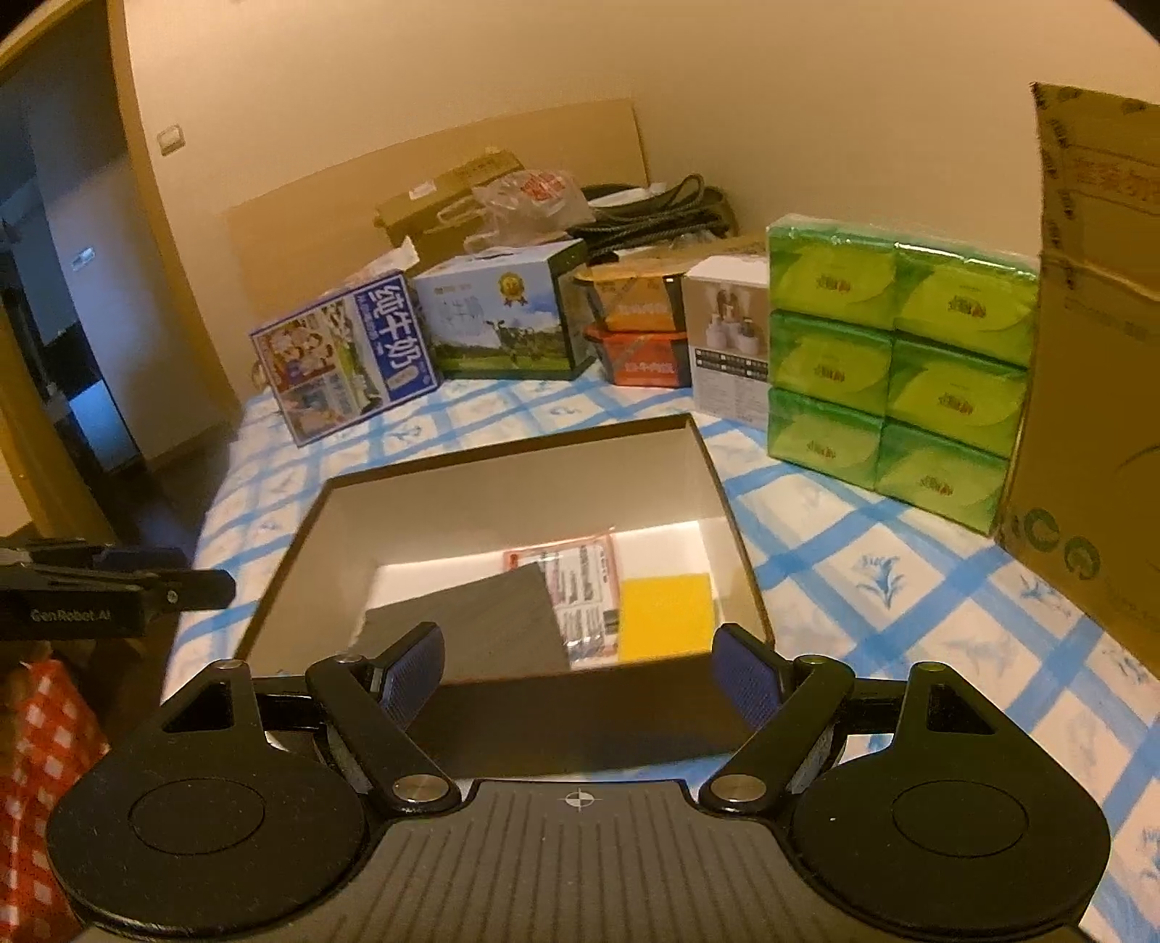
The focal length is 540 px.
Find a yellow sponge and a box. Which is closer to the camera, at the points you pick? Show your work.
Yellow sponge: at (666, 614), depth: about 38.1 cm
Box: at (348, 358), depth: about 82.5 cm
Compare the depths: 38.1 < 82.5
Closer to the camera: yellow sponge
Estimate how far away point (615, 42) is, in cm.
130.3
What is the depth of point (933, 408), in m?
0.399
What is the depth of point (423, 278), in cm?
83.1
